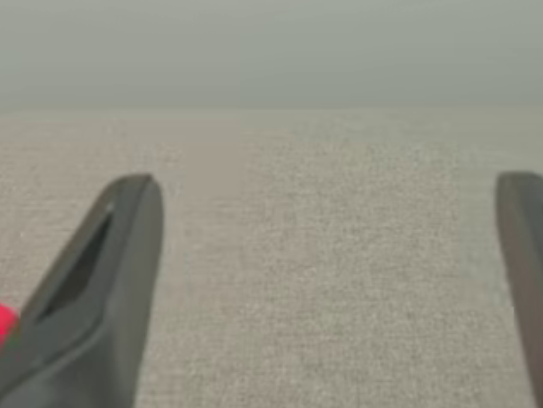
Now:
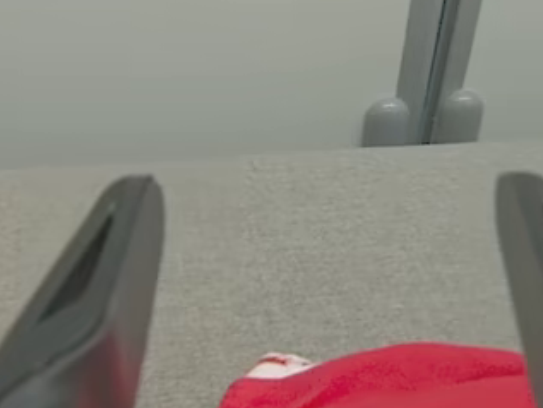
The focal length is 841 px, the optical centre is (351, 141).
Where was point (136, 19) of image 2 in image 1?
[411, 6]
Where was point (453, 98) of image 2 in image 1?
out of view
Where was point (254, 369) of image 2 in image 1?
out of view
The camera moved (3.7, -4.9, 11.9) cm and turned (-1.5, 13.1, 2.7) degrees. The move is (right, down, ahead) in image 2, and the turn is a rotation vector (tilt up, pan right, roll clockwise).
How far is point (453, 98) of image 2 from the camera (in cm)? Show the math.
In image 1: out of view, so can't triangulate
Estimated depth: about 74.2 cm
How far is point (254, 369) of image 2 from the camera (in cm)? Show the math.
In image 1: out of view, so can't triangulate
Estimated depth: about 26.6 cm
